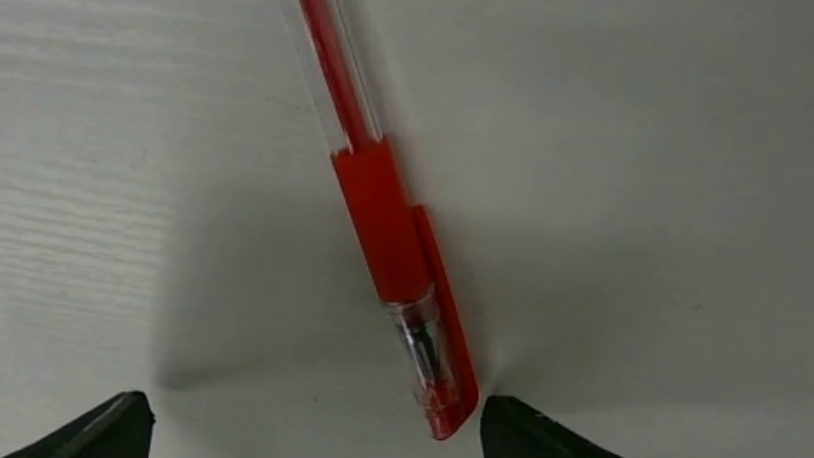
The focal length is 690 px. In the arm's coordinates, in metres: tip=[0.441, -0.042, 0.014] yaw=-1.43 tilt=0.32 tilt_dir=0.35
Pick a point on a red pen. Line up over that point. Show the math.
Red pen: pixel (393, 226)
Spot straight below the gripper: (314, 390)
Error right in the picture ≈ 0.015 m
Error up in the picture ≈ 0.043 m
Picture right, in the arm's axes = (cos(yaw), sin(yaw)) = (cos(-1.43), sin(-1.43)) = (0.140, -0.990)
Picture up, in the arm's axes = (-sin(yaw), cos(yaw)) = (0.990, 0.140)
Move = error right × picture right + error up × picture up = 0.015 × (0.140, -0.990) + 0.043 × (0.990, 0.140) = (0.045, -0.009) m
Target = tip + move = (0.441, -0.042) + (0.045, -0.009) = (0.486, -0.051) m
Distance to move = √(0.045² + (-0.009)²) = 0.046 m
Already lined up (within 0.02 m)? 0.046 ≥ 0.02, so no
